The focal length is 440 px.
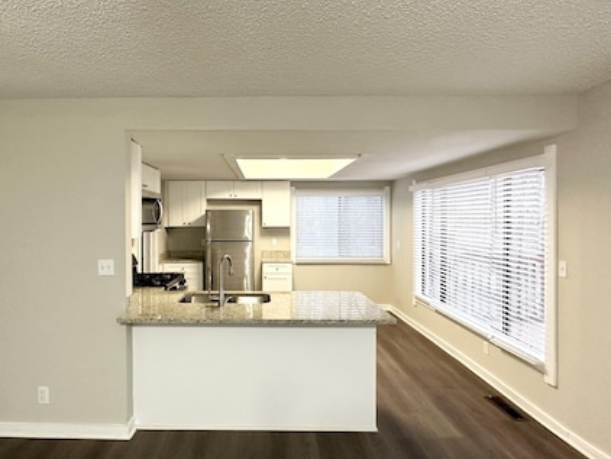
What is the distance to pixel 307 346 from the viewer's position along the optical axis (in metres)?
3.18

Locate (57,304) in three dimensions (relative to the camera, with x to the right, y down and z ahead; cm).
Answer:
(-171, 52, 283)

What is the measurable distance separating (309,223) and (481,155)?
3040 millimetres

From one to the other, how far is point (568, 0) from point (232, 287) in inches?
194

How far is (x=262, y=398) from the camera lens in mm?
3144

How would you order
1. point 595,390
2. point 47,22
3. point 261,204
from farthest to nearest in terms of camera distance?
point 261,204 → point 595,390 → point 47,22

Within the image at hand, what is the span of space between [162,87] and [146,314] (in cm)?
151

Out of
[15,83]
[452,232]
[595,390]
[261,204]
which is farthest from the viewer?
[261,204]

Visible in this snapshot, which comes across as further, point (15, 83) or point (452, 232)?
point (452, 232)

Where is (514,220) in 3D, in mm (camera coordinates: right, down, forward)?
(1742, -77, 3963)

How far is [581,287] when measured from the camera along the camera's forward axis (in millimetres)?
3118

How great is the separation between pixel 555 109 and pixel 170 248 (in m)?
4.97

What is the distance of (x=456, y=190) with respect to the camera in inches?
198

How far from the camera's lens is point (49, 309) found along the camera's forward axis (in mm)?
2823

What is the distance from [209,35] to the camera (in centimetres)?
191

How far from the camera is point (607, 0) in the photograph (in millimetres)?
1790

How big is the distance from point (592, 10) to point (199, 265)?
5.06m

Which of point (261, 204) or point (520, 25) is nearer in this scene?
point (520, 25)

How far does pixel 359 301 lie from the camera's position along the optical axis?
365 cm

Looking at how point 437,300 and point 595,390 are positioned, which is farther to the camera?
point 437,300

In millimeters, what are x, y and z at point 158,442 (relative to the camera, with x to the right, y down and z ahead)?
(-1001, 1439, 2882)

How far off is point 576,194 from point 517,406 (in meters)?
1.76

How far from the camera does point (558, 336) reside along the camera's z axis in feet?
11.0
